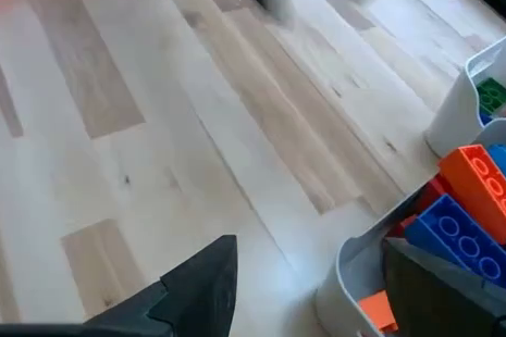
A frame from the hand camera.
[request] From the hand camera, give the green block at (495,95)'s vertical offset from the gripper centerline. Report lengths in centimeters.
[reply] up: 2.1
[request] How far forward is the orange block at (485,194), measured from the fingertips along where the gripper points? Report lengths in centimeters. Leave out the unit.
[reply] 11.0
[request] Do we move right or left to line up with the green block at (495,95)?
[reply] right
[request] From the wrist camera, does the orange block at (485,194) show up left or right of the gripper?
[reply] right
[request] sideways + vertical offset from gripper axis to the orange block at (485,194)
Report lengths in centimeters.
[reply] right: 11.8 / down: 2.4
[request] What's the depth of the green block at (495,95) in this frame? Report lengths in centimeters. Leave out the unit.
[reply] 35.7
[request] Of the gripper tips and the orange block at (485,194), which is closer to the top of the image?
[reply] the orange block at (485,194)
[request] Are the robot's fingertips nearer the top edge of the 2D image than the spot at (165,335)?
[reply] yes
